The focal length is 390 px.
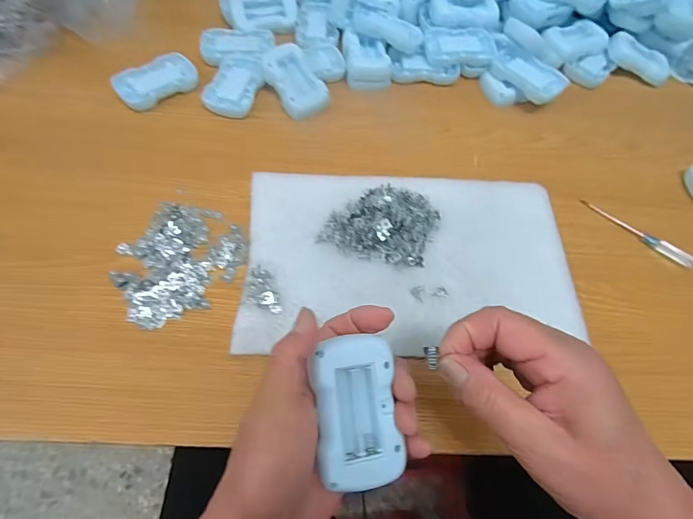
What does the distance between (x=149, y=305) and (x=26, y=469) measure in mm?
952

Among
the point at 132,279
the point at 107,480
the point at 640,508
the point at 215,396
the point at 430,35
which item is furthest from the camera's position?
the point at 107,480

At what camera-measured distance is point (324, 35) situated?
51.2 cm

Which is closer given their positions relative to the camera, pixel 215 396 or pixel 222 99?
pixel 215 396

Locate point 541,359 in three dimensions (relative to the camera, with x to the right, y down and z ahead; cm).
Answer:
(9.5, 4.9, 19.0)

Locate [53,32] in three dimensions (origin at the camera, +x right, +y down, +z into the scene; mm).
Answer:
(-358, -276, 478)

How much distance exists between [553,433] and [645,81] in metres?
0.567

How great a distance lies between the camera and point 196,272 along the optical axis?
0.351 m

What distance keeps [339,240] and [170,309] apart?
0.518 ft

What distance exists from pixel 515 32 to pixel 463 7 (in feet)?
0.240

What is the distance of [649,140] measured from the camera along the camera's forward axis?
0.484m

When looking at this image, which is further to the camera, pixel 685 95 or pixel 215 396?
pixel 685 95

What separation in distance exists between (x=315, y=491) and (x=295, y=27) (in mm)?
526

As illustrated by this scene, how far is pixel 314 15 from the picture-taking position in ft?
1.737

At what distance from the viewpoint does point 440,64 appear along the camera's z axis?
49.5cm

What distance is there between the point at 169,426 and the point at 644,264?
18.50 inches

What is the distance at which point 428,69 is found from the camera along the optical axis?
0.495 meters

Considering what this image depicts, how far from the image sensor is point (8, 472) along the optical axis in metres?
0.927

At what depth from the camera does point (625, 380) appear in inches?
13.93

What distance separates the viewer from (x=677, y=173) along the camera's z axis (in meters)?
0.458

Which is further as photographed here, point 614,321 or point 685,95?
point 685,95

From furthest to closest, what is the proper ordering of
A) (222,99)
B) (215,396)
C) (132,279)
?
1. (222,99)
2. (132,279)
3. (215,396)

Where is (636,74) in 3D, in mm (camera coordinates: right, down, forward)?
(393, -251, 531)
